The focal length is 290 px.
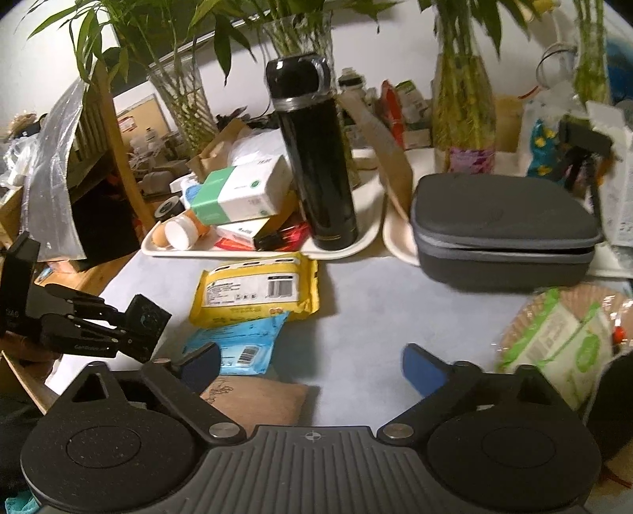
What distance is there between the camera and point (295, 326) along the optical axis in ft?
1.031

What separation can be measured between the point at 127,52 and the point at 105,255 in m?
0.482

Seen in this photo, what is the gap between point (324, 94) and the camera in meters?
0.245

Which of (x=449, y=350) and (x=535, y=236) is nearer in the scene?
(x=535, y=236)

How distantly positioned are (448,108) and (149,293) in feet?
1.735

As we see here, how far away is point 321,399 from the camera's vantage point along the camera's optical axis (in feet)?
0.822

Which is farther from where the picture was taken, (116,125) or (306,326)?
(116,125)

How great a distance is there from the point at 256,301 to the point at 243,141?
1.209 ft

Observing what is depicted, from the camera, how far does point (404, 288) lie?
1.030 feet

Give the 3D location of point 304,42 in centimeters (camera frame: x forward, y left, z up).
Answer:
(30.8, 1.3, 31.1)

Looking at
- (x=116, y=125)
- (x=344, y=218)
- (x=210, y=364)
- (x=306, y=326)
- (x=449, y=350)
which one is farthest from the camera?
(x=116, y=125)

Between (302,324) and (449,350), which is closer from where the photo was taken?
(449,350)

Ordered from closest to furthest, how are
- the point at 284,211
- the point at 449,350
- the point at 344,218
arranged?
the point at 449,350, the point at 344,218, the point at 284,211

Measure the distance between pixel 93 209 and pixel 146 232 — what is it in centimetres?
18.3

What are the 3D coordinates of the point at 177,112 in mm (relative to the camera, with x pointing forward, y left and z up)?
(461, 260, 309)

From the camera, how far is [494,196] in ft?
0.874

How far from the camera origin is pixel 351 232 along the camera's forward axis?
37.1 cm

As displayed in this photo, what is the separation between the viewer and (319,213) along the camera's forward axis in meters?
0.352

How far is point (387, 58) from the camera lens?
2.278 feet

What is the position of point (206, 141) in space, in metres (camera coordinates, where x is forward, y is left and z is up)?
(0.510, 0.208, 0.260)

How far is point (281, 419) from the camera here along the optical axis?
22.2 cm

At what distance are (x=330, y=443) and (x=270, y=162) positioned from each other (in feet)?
1.305

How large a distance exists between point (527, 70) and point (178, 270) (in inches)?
39.89
